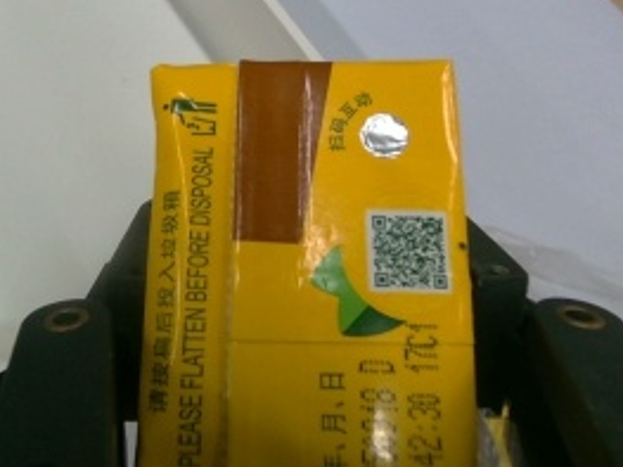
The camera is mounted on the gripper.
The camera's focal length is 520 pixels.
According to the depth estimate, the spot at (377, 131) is 7.6 cm from the camera.
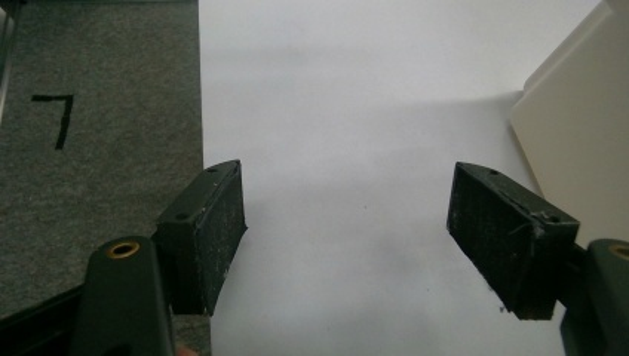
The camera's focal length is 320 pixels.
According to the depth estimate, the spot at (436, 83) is 16.3 cm from the camera.
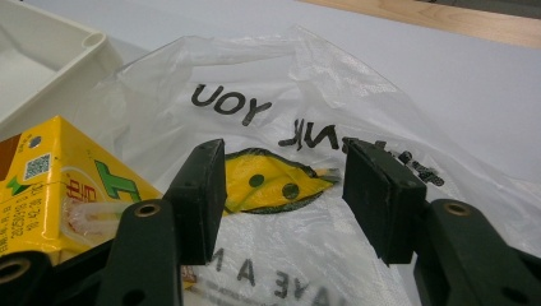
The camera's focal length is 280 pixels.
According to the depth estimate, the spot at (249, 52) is 19.5 cm from the camera.
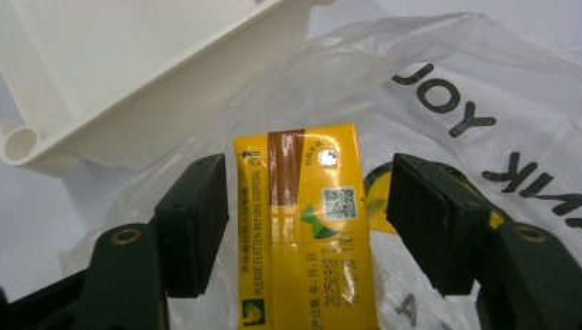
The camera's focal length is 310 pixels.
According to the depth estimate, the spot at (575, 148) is 16.1 cm from the camera.
